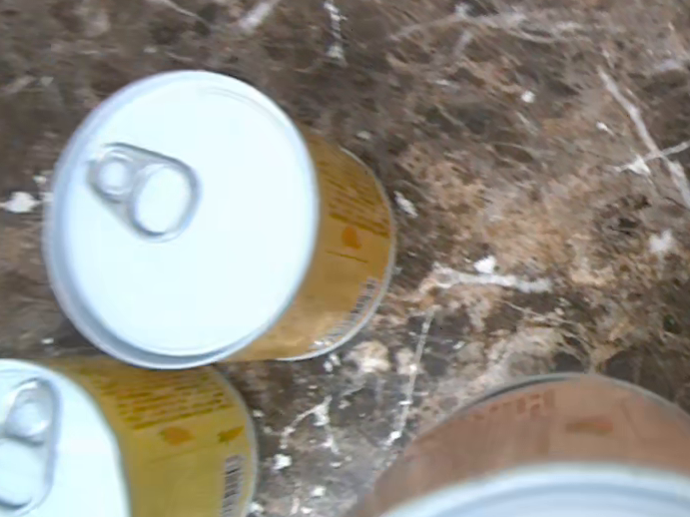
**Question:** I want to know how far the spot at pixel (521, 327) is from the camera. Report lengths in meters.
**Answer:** 0.224

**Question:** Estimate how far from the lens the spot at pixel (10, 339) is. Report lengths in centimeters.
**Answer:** 30.1

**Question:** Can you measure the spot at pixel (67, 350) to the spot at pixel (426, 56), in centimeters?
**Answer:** 16.4

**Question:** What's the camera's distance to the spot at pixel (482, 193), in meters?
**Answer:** 0.234

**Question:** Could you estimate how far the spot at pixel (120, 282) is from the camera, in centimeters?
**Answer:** 21.1

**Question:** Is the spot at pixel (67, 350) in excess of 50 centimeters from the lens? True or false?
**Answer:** false

